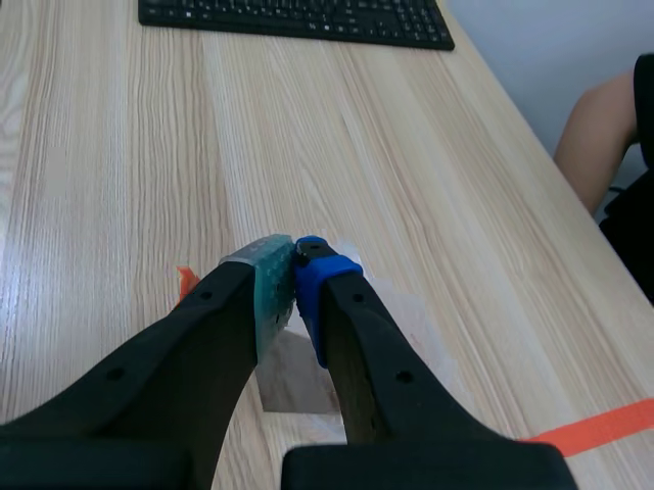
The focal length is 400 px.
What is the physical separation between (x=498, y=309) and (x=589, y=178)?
0.319 metres

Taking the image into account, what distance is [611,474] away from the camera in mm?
300

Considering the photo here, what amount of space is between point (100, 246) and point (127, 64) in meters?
0.225

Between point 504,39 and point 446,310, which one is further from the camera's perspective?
point 504,39

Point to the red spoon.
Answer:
(185,283)

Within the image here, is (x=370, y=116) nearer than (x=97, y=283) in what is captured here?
No

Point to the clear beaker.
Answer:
[409, 317]

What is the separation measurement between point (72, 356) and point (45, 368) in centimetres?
1.6

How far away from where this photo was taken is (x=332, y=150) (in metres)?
0.418

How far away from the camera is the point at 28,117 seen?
14.08 inches

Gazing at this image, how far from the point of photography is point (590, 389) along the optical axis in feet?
1.098

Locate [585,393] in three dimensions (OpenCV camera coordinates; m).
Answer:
(0.212, 0.127, 0.332)

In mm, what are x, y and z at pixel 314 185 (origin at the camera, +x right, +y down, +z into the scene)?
(-19, -56, 388)

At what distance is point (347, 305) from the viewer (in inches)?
3.49

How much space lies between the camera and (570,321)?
368 millimetres

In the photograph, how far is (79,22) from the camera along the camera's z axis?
439 millimetres

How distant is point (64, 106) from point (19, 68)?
0.068 metres

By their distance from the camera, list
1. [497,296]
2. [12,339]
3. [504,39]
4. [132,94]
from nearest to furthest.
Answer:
1. [12,339]
2. [497,296]
3. [132,94]
4. [504,39]

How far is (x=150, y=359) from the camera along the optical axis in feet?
0.222
